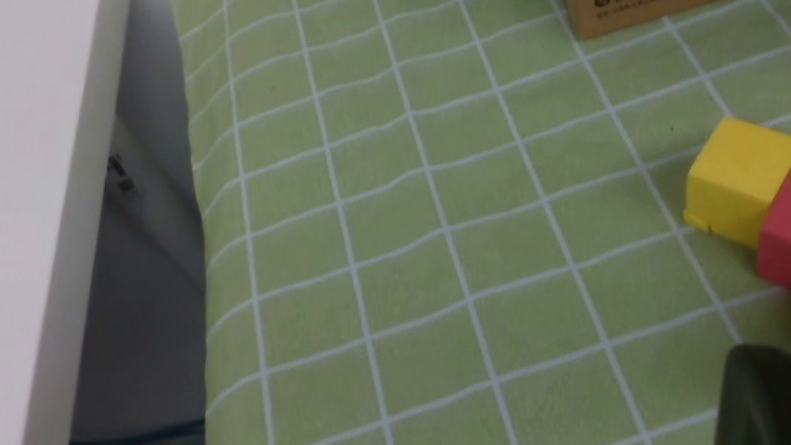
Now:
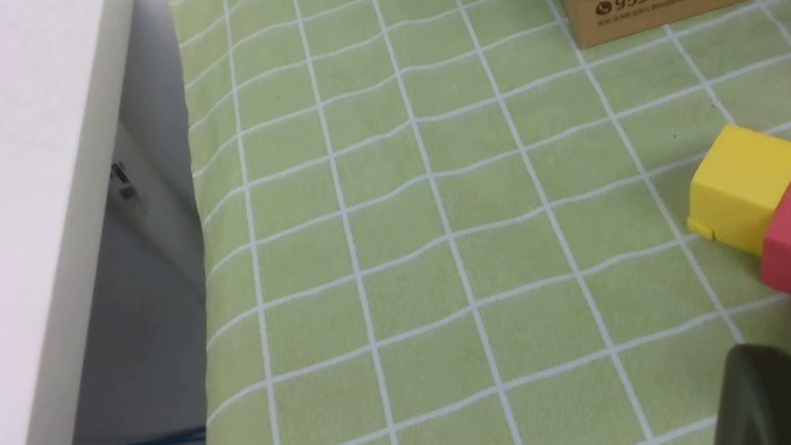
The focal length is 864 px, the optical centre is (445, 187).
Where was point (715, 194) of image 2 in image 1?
[712, 187]
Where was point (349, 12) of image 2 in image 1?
[347, 3]
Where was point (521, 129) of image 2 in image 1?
[518, 122]
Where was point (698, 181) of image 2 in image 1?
[695, 174]
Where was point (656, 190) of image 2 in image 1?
[653, 182]
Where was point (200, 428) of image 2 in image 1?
[199, 420]
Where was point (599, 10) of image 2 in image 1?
[598, 2]
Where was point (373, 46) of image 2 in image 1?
[371, 38]
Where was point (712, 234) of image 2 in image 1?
[708, 227]
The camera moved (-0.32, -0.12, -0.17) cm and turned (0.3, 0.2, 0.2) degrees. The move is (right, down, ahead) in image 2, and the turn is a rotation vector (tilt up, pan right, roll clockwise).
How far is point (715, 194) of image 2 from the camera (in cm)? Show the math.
Same point in image 1: (712, 187)
Lens distortion: small
Corrected for the turn = (712, 187) rotated by (-0.3, -0.2, -0.2) degrees = (709, 191)
Disparity in x = 709 - 715 = -6 px, too small to triangulate
Depth by eye: about 35.8 cm
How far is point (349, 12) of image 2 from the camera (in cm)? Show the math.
Same point in image 1: (347, 3)
Lens distortion: small
Corrected for the turn = (347, 3) rotated by (-0.3, -0.2, -0.2) degrees = (343, 8)
Disparity in x = 343 - 349 = -6 px, too small to triangulate
Depth by eye: about 52.7 cm
